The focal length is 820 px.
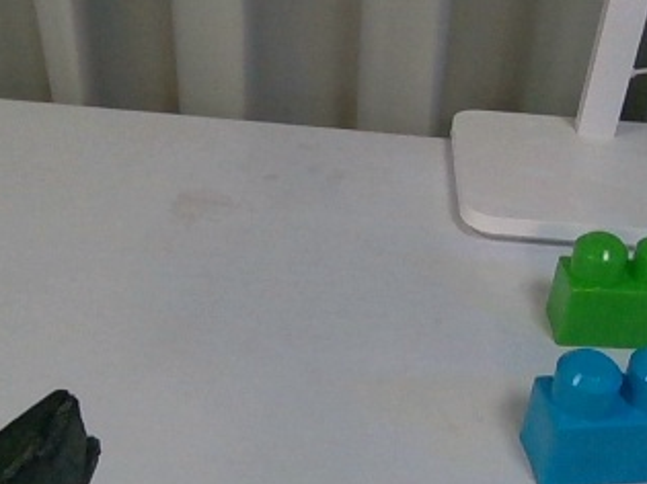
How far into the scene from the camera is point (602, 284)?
1.355 feet

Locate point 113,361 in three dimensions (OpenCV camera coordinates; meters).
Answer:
(-0.106, 0.061, 0.415)

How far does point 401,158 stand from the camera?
0.621 m

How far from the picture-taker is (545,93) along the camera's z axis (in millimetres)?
685

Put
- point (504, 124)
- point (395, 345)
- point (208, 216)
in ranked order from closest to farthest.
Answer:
point (395, 345), point (208, 216), point (504, 124)

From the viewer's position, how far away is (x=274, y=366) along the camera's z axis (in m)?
0.415

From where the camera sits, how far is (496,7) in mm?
658

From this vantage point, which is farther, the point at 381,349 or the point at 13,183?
the point at 13,183

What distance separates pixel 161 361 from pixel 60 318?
6.8cm

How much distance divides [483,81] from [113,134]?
0.999 ft

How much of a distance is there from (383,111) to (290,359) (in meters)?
0.327

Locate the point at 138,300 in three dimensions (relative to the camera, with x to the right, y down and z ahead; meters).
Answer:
(-0.103, 0.033, 0.460)

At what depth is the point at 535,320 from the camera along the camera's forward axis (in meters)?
0.453

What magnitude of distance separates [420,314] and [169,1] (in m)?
0.378

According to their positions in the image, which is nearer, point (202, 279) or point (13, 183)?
point (202, 279)

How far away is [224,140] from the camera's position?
63.8 cm

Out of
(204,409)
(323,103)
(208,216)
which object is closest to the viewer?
(204,409)

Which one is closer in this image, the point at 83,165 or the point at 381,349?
the point at 381,349

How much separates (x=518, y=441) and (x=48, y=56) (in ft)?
1.691

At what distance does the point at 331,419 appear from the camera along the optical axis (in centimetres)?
38.4

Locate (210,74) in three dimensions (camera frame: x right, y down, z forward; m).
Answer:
(-0.094, -0.138, 0.688)

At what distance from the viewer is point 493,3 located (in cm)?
65.5

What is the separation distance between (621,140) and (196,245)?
331mm
